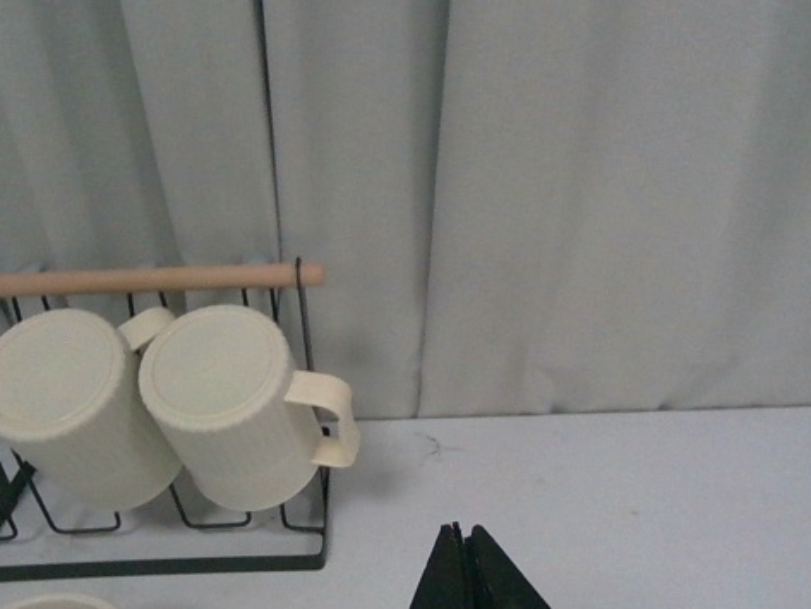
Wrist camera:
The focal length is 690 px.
[INFO] the small white mug @ (225,390) range from camera: 32.8 centimetres.
[INFO] the small white mug @ (225,390) width estimate: 7.3 centimetres.
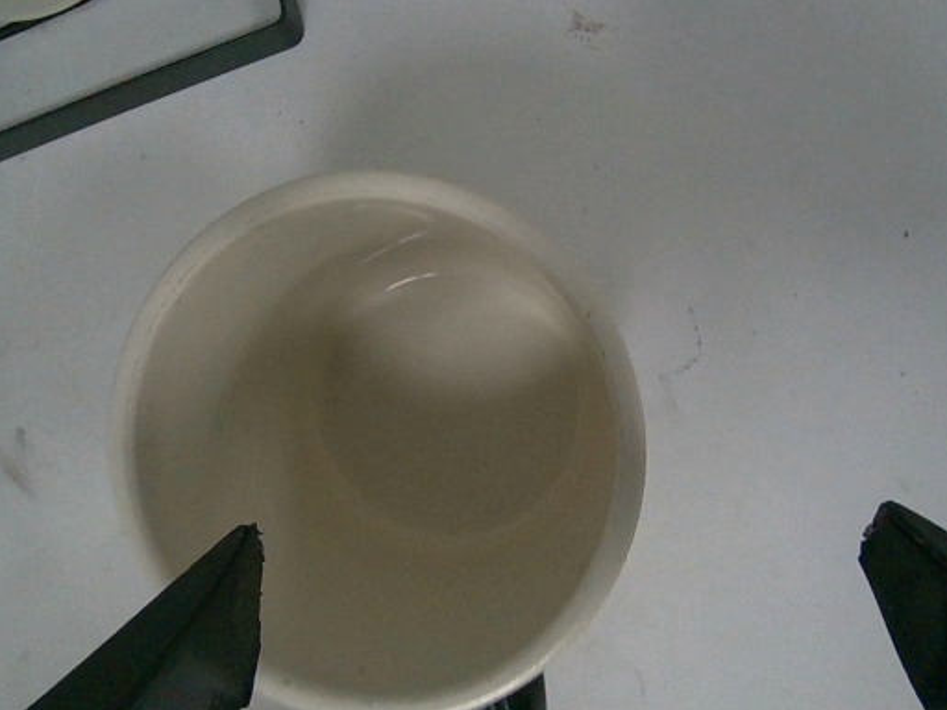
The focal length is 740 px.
[INFO] the cup @ (370,368) range from camera: 21.3 centimetres.
[INFO] the cup @ (370,368) width estimate: 9.5 centimetres.
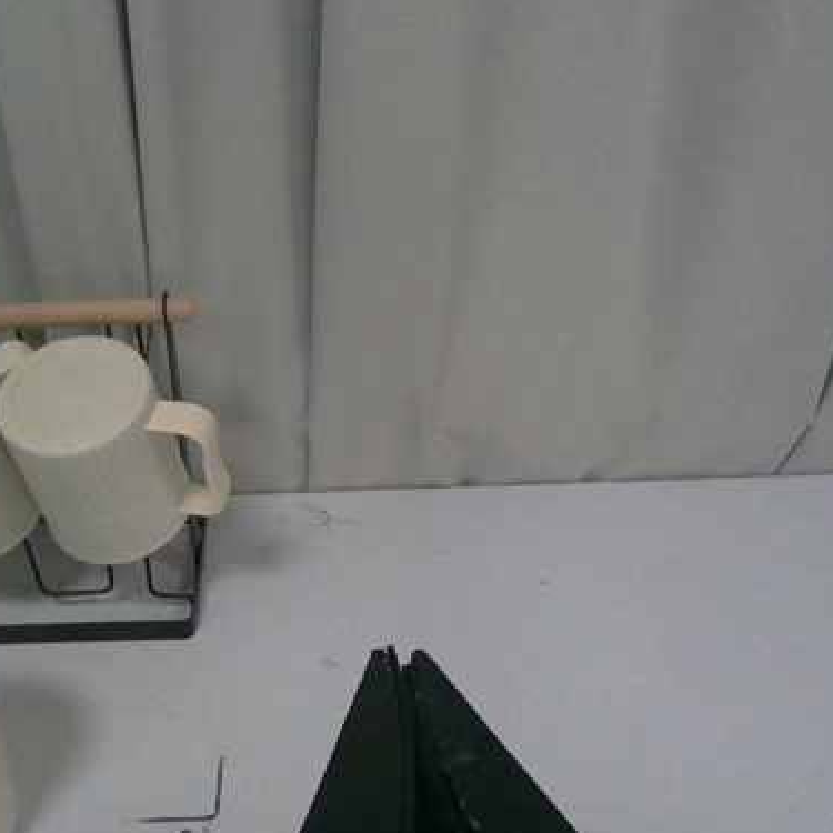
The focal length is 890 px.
[INFO] the small white mug @ (92,434) range from camera: 40.6 centimetres.
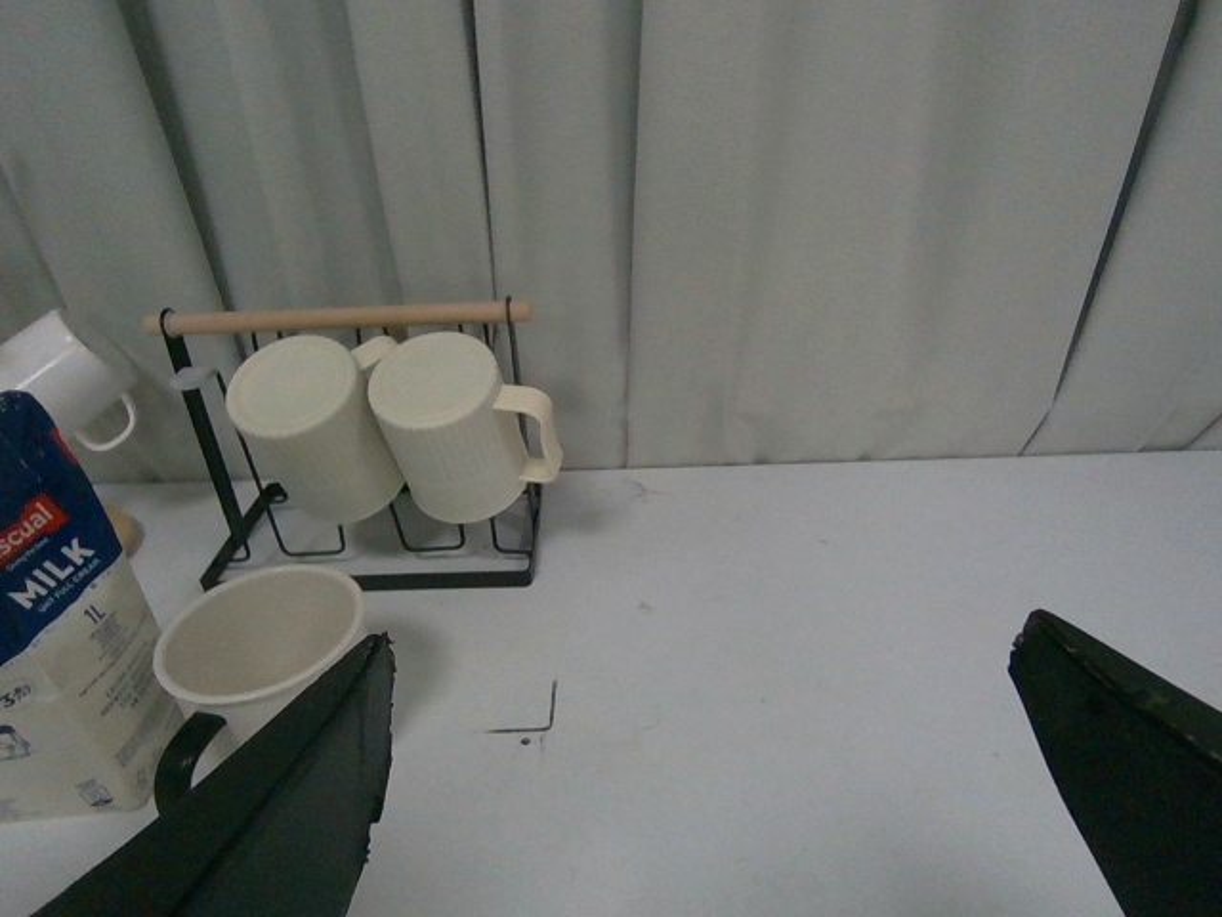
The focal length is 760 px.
[INFO] the small white mug @ (73,377) range from camera: 49.2 centimetres.
